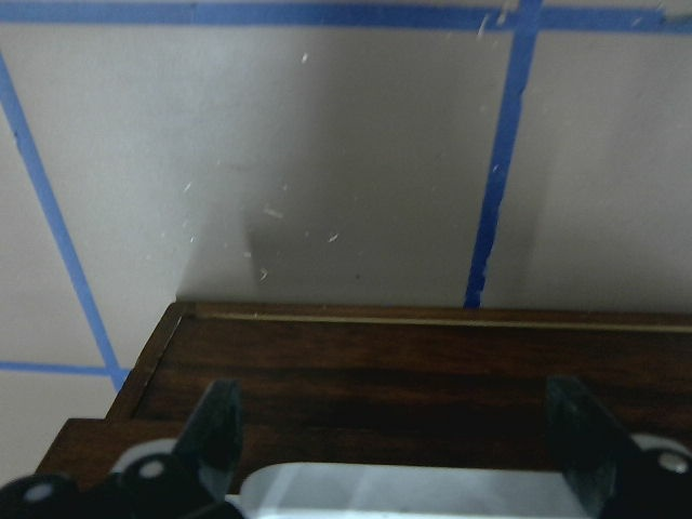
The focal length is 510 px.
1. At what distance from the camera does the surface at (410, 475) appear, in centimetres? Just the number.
16.2
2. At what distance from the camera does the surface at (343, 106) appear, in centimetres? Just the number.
23.7
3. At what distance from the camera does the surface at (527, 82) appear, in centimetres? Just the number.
22.5
